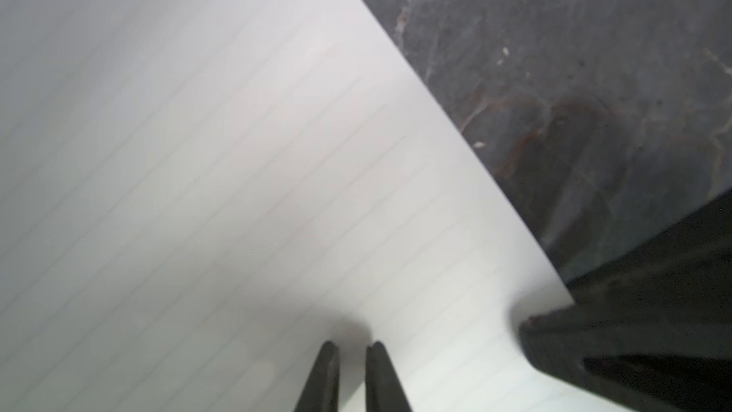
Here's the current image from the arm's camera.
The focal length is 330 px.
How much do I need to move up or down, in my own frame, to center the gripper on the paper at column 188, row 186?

up 4.3 centimeters

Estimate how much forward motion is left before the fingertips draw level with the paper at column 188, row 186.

1.6 centimeters

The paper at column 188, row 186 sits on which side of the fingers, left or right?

left

